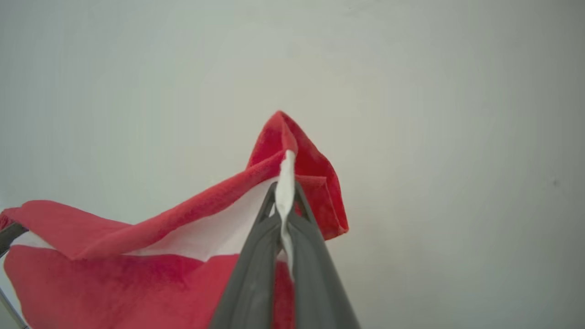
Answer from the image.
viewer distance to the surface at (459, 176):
0.343m
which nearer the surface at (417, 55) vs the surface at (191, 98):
The surface at (417, 55)
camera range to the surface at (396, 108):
0.345m
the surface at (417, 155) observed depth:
0.348m
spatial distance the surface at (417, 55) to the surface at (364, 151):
0.162m
